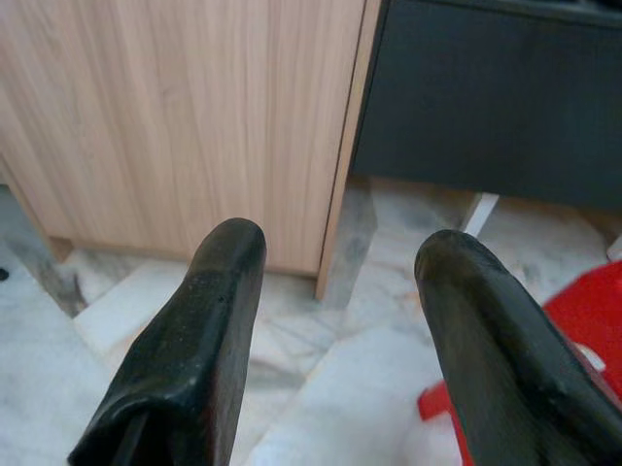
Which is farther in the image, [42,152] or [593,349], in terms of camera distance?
[42,152]

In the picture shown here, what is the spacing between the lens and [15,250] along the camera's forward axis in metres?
0.828

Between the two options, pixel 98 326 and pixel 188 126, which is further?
pixel 98 326

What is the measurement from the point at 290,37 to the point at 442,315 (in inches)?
17.55

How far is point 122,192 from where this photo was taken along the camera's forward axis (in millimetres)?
658

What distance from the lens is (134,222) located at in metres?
0.709

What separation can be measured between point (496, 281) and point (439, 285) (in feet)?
0.055

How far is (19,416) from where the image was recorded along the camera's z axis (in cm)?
61.8

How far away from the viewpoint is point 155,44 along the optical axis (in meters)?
0.475

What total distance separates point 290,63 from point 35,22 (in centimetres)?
30.8

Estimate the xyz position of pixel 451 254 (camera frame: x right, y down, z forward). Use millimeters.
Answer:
(31, 5, 91)

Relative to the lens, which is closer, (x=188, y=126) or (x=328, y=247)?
(x=188, y=126)

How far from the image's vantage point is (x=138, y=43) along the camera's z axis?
0.476 m

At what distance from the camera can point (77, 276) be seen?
2.631ft

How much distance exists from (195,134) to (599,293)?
1.707 feet

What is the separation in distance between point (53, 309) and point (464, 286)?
0.865 meters

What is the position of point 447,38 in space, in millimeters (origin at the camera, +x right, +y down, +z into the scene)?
(198, -293, 591)

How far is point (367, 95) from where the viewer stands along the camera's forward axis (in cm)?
66.8

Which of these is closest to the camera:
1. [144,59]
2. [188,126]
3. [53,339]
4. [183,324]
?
[183,324]

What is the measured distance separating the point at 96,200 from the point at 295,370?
46.2cm

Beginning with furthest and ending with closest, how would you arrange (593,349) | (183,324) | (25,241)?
(25,241) > (593,349) > (183,324)

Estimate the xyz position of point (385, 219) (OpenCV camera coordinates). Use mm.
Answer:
(181, -34, 1034)

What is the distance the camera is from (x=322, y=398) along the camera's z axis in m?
0.692
